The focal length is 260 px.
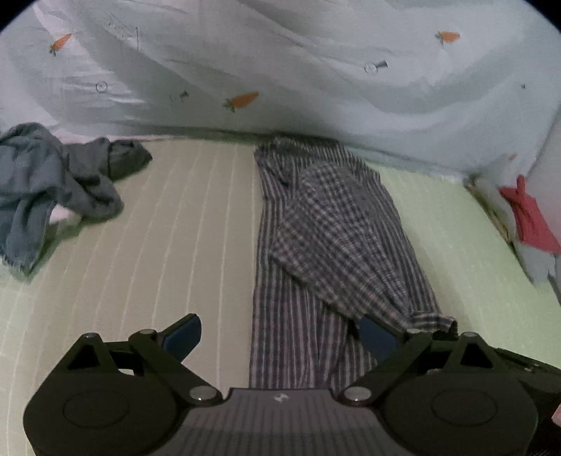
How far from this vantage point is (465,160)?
0.563 metres

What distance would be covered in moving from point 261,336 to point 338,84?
0.458 metres

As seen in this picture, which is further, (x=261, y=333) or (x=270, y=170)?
(x=270, y=170)

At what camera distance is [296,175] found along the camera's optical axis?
0.418 m

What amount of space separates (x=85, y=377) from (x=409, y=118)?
63.2cm

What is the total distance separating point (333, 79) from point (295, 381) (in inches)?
19.53

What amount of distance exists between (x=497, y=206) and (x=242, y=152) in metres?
0.665

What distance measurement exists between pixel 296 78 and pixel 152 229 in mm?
367

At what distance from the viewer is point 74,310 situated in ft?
0.786

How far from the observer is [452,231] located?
46.7 cm

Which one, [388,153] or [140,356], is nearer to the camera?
[140,356]

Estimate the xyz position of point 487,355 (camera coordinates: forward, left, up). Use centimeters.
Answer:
(6.5, -7.1, -3.6)

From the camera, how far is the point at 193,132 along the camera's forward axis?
0.502m

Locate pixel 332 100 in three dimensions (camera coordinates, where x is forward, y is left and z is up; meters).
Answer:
(0.446, -0.097, 0.299)

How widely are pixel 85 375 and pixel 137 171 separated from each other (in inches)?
18.39

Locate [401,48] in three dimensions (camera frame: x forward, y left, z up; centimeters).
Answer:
(34.7, -22.7, 39.2)

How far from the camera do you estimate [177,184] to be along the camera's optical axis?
0.409 m

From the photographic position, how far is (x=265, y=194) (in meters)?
0.404

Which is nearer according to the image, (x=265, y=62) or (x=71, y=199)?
(x=71, y=199)

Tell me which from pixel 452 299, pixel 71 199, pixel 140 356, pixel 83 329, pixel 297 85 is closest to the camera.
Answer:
pixel 140 356

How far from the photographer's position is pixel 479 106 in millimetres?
418

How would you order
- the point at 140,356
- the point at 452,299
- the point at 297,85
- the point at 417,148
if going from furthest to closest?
the point at 417,148 → the point at 297,85 → the point at 452,299 → the point at 140,356

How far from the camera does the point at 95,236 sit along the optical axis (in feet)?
1.026
